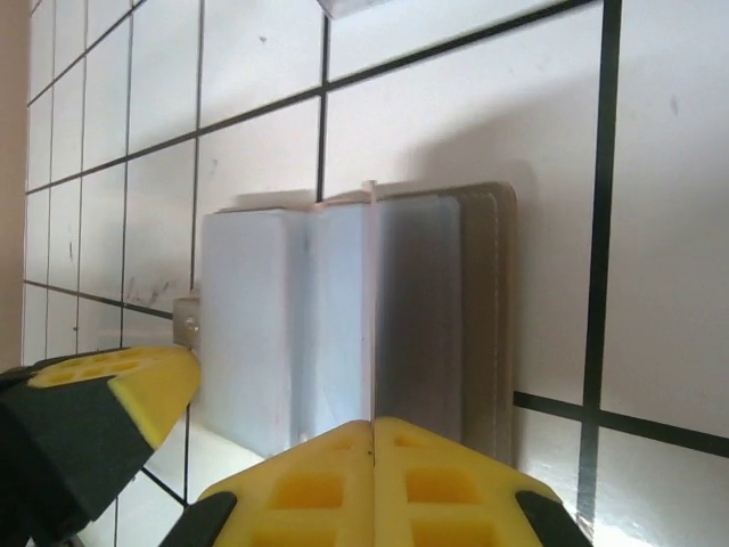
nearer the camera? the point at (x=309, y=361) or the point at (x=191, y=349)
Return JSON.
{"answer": "point at (x=309, y=361)"}

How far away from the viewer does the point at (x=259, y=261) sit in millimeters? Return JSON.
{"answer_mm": 178}

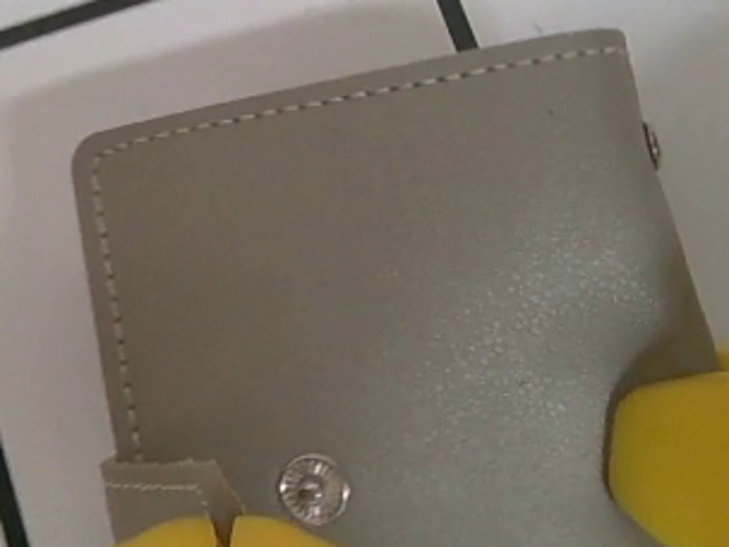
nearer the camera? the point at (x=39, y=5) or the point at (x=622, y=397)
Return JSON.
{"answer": "point at (x=622, y=397)"}

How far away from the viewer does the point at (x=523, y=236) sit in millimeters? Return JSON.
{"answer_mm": 120}

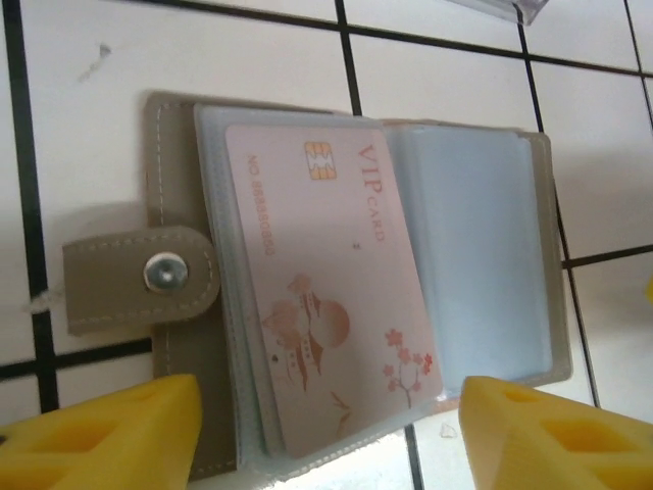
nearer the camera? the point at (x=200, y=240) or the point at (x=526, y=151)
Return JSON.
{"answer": "point at (x=200, y=240)"}

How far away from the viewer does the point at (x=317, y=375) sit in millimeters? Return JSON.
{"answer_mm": 108}

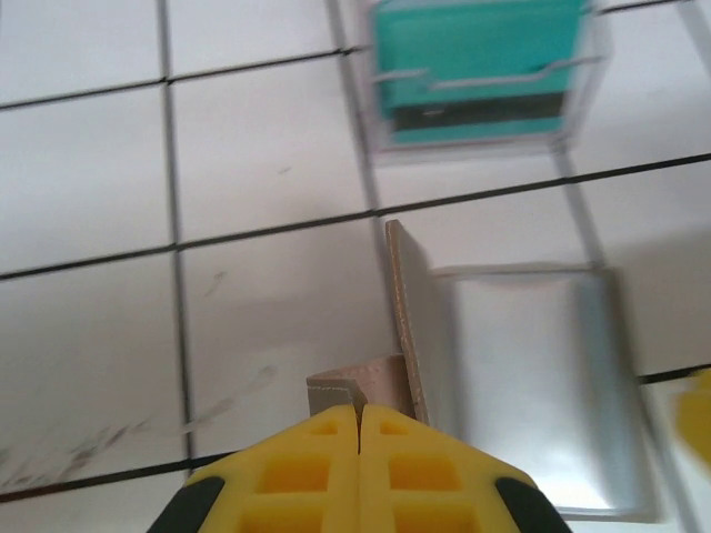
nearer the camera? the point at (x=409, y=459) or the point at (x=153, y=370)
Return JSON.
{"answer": "point at (x=409, y=459)"}

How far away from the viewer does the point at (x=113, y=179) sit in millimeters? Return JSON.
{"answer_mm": 227}

